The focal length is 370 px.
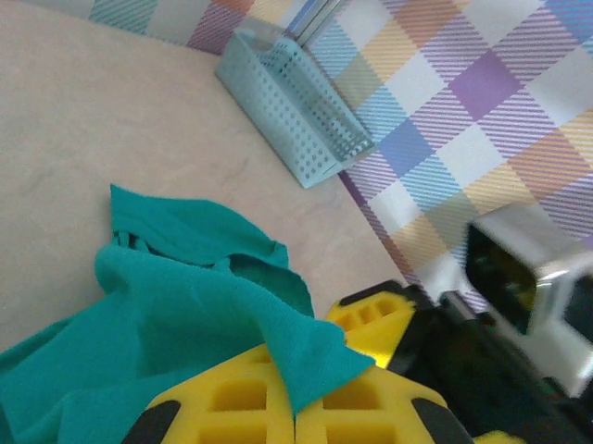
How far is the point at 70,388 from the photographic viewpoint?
9.59 inches

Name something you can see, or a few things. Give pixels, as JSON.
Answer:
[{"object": "t-shirt", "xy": [185, 314]}]

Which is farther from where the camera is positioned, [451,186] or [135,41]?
[451,186]

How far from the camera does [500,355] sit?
0.163m

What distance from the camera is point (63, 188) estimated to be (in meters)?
0.343

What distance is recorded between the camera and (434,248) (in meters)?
0.738

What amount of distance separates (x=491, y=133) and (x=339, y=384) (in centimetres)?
70.0

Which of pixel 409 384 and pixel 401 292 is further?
pixel 401 292

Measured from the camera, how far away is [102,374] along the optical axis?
25.4cm

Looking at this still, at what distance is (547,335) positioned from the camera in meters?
0.144

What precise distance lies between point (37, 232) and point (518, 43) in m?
0.731

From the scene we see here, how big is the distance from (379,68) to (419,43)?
0.086m

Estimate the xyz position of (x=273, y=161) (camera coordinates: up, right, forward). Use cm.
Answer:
(10.5, -2.9, 61.5)

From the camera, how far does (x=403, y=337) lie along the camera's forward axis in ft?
0.647

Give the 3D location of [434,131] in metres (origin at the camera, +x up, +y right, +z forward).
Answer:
(0.177, 0.276, 0.700)

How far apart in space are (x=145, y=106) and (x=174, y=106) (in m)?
0.049

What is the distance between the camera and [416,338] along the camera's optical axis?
203 mm

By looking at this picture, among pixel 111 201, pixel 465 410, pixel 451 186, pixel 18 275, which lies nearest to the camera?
pixel 465 410
